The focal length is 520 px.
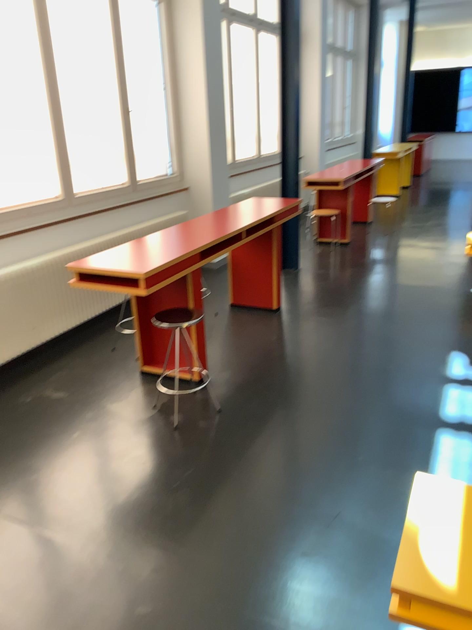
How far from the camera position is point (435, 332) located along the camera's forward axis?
396 centimetres

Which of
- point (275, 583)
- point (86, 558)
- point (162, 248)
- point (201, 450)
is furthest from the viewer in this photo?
point (162, 248)

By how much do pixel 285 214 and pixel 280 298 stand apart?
2.68 feet

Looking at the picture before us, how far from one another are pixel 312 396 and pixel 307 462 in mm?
649

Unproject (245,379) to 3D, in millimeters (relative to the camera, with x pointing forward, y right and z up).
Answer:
(3367, 70, -456)

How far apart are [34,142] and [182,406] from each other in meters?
2.35

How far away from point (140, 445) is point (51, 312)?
1608 millimetres

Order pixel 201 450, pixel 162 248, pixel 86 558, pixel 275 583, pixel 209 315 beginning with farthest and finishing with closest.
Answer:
pixel 209 315
pixel 162 248
pixel 201 450
pixel 86 558
pixel 275 583

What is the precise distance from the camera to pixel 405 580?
1.37m

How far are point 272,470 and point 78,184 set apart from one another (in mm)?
3158

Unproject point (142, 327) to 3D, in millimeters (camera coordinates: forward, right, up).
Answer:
(3346, -591, -123)

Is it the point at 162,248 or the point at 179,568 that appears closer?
the point at 179,568

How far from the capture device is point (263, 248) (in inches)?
173

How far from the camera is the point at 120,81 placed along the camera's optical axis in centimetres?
462

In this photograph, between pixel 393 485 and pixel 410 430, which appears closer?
pixel 393 485

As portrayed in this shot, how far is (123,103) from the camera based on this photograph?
185 inches

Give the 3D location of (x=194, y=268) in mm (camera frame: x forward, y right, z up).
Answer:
(3148, -245, 240)

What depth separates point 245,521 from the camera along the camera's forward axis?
7.15 feet

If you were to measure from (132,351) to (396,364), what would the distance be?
185 centimetres

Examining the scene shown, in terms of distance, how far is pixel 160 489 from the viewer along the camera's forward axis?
2391mm

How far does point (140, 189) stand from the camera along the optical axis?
4.97m

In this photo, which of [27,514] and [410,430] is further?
[410,430]

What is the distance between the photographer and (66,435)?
2828 millimetres
